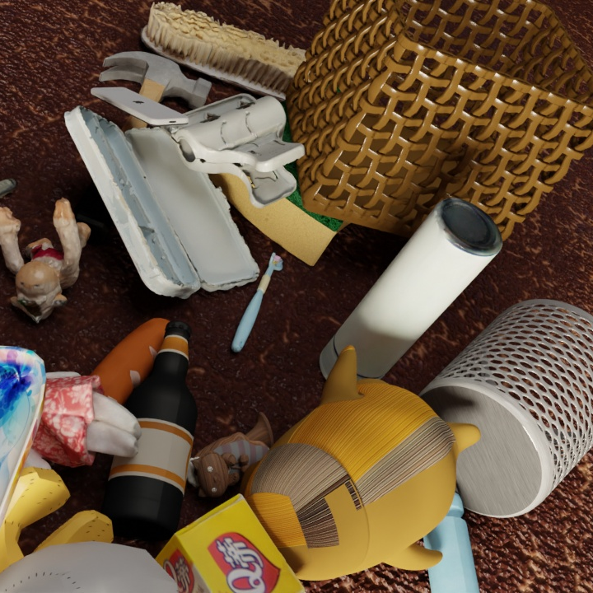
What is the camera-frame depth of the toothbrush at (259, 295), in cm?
79.3
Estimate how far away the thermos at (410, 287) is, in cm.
70.9
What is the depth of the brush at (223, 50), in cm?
105.1
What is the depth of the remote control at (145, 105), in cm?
81.6
